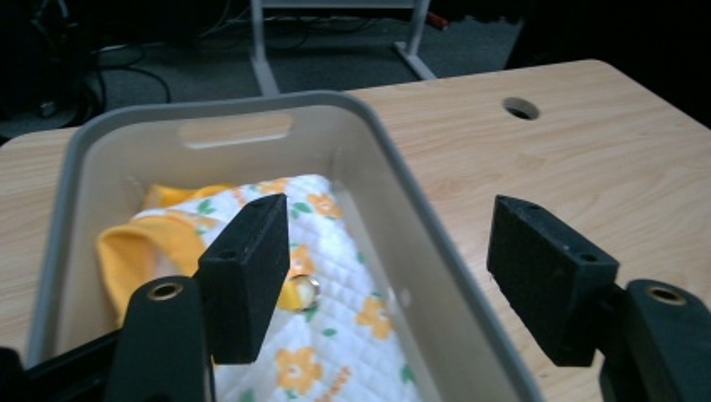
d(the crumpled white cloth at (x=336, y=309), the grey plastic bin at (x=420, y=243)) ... 2.6 inches
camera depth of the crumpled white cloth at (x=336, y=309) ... 8.9 inches
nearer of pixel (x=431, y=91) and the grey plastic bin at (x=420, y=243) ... the grey plastic bin at (x=420, y=243)
